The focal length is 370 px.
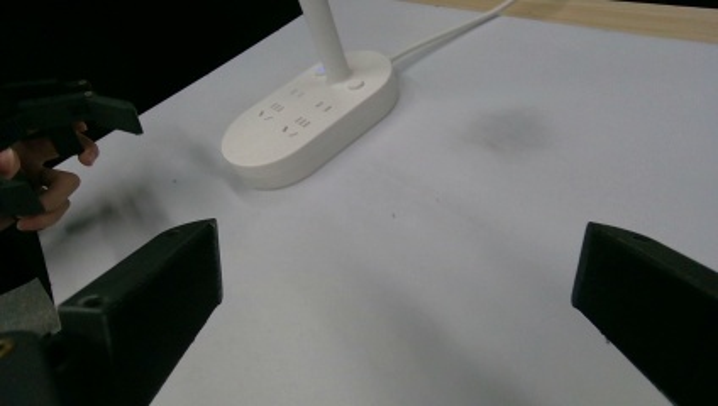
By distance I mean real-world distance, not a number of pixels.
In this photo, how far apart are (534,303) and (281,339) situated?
5.77 inches

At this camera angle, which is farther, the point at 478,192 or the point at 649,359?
the point at 478,192

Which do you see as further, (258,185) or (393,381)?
(258,185)

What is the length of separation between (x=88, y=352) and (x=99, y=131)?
0.554 metres

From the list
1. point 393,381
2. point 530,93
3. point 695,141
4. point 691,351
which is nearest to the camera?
point 691,351

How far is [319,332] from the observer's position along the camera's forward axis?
220 millimetres

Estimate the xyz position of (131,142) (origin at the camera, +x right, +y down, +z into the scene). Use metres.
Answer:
(-0.273, -0.072, 0.439)

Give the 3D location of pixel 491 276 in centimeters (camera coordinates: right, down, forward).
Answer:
(7.8, 4.3, 21.3)

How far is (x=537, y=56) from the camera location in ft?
1.111

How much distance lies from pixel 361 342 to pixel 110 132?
0.446 metres

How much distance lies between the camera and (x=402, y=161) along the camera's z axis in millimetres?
296

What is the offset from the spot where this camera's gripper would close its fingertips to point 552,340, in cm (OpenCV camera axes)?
(8.8, 6.3, 7.0)

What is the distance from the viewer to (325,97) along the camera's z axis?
0.331 meters

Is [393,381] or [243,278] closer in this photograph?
[393,381]

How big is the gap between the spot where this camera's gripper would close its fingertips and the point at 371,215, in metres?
0.155

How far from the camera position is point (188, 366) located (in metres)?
0.229

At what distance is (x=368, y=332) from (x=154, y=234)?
214 millimetres

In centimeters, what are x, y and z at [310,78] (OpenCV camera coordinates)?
(-4.7, -12.2, 36.2)

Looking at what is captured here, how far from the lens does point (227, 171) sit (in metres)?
0.351

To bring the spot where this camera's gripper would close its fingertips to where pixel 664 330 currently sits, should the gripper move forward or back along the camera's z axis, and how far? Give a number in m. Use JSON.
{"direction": "back", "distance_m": 0.043}

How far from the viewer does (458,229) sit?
0.241 meters

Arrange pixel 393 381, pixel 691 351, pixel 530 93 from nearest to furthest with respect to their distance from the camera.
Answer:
pixel 691 351 → pixel 393 381 → pixel 530 93

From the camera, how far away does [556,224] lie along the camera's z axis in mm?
224

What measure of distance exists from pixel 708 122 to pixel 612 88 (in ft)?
0.215

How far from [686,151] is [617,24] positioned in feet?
0.598

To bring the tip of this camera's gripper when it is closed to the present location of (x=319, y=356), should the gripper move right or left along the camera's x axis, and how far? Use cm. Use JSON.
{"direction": "left", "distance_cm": 3.1}

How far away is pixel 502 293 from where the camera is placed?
206mm
